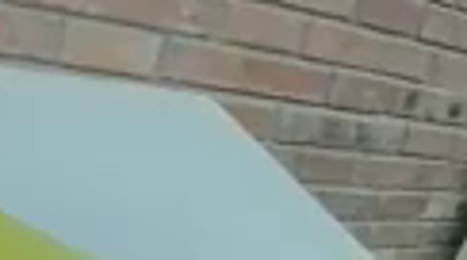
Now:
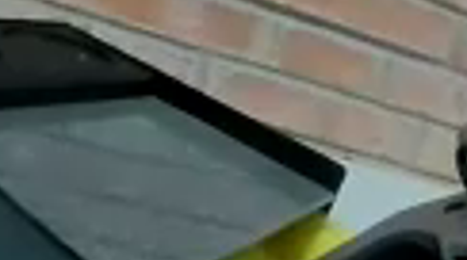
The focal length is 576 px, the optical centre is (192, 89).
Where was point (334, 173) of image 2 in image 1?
out of view
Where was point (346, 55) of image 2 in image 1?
out of view
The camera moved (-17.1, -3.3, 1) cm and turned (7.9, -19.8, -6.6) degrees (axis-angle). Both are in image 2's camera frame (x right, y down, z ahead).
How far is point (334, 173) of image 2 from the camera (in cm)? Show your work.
Match in image 1: out of view, so can't triangulate
Depth ≈ 32.4 cm
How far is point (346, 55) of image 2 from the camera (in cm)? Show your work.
Match in image 1: out of view, so can't triangulate
Depth ≈ 57.3 cm
